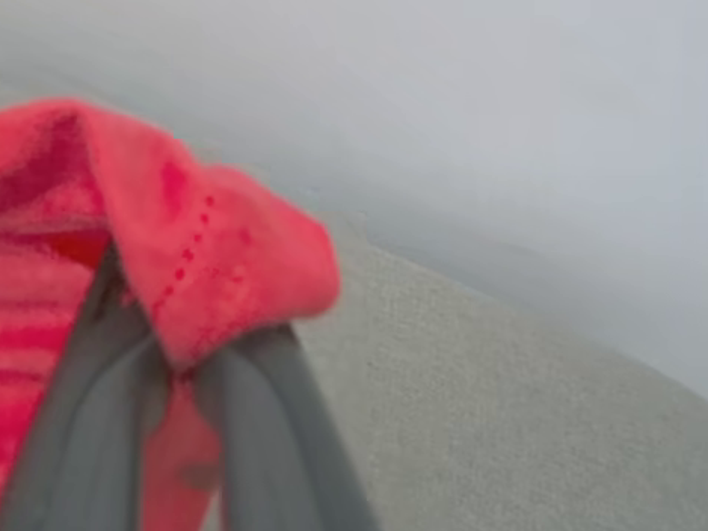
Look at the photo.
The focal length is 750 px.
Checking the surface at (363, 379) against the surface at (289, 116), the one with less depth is the surface at (363, 379).
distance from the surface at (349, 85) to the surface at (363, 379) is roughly 26.0cm
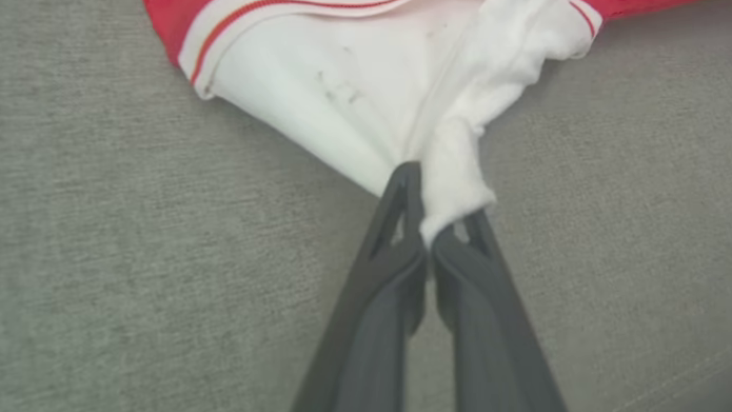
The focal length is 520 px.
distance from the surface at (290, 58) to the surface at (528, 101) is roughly 10.5cm
